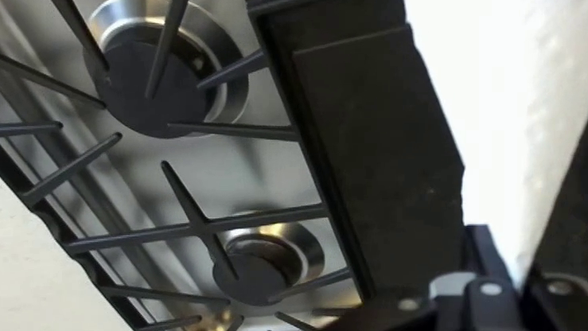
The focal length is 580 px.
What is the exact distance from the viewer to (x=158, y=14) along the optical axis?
472 millimetres

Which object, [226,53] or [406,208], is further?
[226,53]

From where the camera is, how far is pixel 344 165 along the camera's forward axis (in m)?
0.430

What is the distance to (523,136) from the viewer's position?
0.130m

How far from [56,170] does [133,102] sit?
0.114 metres

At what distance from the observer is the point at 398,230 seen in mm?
461

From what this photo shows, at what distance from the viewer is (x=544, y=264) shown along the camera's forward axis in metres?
0.460

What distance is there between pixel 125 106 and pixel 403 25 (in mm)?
248

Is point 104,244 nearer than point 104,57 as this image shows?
No

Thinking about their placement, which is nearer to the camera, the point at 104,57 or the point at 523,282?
the point at 523,282

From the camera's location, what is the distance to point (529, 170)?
130 millimetres

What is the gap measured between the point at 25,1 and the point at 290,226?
29.8 centimetres

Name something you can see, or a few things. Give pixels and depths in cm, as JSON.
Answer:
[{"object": "towel", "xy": [528, 48], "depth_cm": 12.8}]

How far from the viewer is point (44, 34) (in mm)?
488

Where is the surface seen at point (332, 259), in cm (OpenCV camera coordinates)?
(4.2, 10.3, 63.3)

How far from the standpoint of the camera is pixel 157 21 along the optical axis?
474mm

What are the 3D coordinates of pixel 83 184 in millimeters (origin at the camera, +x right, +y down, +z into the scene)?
(-193, 19, 582)

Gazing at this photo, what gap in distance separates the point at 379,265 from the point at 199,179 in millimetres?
208
